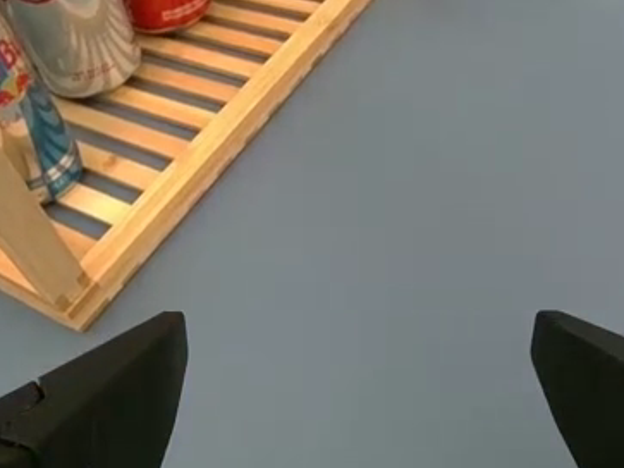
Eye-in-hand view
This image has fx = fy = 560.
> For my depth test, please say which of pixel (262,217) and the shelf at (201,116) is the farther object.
The shelf at (201,116)
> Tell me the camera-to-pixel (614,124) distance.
0.302 meters
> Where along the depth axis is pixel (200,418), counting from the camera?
0.222 meters
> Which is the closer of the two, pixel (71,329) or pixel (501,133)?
Pixel (71,329)
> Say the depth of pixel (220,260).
0.270 meters
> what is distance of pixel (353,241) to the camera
0.270 meters
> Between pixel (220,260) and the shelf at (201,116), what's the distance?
0.102 meters
